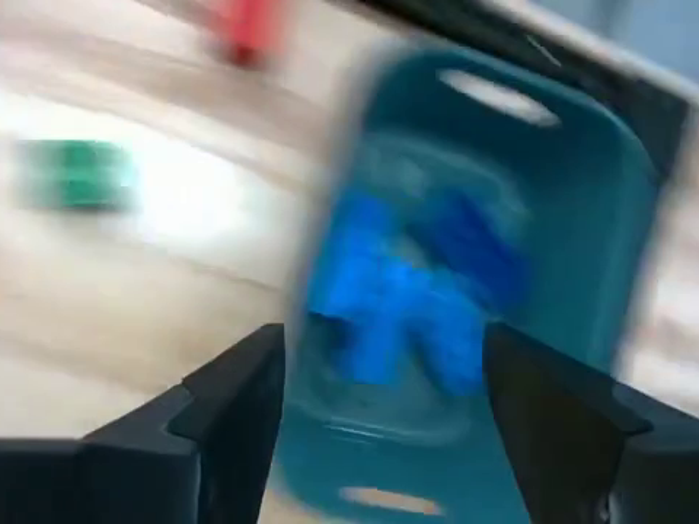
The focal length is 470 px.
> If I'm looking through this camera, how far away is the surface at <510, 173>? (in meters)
~0.277 m
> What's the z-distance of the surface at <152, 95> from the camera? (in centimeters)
~24.9 cm
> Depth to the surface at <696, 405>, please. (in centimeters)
~31.9 cm
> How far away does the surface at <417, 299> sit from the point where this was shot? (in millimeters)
~253 mm
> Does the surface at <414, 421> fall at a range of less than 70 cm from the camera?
yep
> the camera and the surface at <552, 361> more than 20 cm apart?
nope
